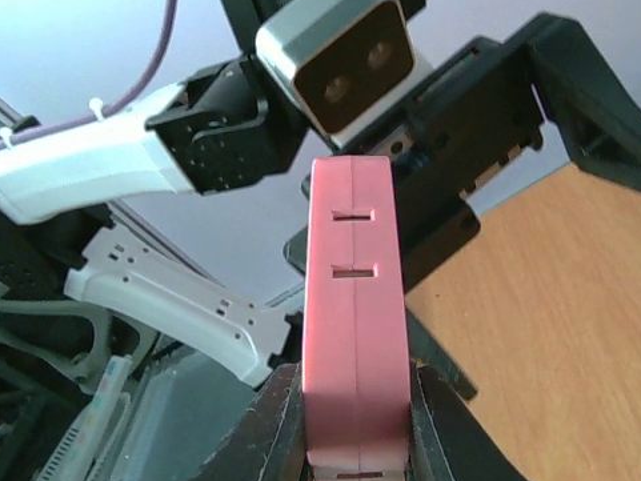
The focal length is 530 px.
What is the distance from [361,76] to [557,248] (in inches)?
18.06

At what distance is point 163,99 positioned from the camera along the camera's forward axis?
327 mm

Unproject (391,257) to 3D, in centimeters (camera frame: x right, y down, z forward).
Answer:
(1.2, 0.3, 9.1)

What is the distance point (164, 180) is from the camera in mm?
340

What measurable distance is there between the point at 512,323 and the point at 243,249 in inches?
17.93

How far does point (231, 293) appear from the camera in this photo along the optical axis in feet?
1.639

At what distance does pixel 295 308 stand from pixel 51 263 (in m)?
0.454

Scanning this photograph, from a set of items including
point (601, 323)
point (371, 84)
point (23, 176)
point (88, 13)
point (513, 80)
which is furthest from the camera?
point (88, 13)

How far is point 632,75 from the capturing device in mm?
629

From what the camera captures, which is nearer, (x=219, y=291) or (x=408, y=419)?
(x=408, y=419)

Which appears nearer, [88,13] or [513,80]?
[513,80]

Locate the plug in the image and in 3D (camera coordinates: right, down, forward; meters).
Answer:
(356, 329), at (0.006, 0.014, 0.083)

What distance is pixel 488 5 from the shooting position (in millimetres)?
595

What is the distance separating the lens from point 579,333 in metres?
0.472

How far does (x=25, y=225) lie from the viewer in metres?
0.422

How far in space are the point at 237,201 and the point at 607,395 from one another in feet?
1.804

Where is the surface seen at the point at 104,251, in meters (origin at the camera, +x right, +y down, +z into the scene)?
(-0.184, 0.009, 0.461)

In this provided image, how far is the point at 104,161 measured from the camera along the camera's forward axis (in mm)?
347
